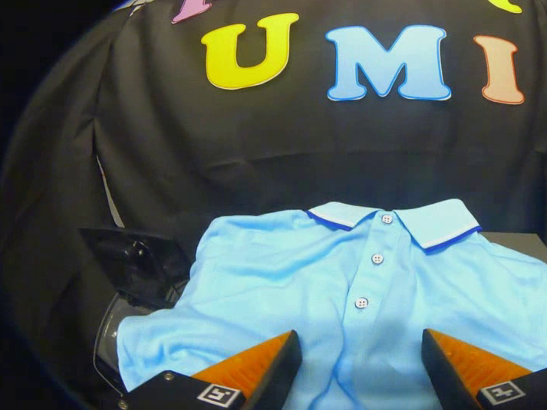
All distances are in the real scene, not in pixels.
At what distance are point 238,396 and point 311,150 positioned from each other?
2.494 ft

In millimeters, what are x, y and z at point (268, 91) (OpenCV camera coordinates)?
(-48, -401, 718)

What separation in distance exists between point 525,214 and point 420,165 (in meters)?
0.453

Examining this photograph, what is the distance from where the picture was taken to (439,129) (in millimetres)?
591

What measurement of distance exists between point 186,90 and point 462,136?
0.906 m

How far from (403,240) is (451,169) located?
633 millimetres

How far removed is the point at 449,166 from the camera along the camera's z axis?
0.628 meters

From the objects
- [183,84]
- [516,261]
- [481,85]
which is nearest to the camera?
[516,261]

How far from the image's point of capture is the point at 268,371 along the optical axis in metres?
0.092

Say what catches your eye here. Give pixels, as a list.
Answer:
- dark glossy lid [133,260]

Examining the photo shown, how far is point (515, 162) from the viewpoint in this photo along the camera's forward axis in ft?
1.683

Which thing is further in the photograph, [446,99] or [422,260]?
[446,99]

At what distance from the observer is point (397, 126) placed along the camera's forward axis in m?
0.641

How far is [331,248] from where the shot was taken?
0.697ft

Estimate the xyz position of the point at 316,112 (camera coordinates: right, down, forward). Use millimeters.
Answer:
(107, -322, 709)

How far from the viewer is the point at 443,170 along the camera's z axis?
643 mm

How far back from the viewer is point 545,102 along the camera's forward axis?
365mm

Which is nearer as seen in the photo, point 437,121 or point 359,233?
point 359,233
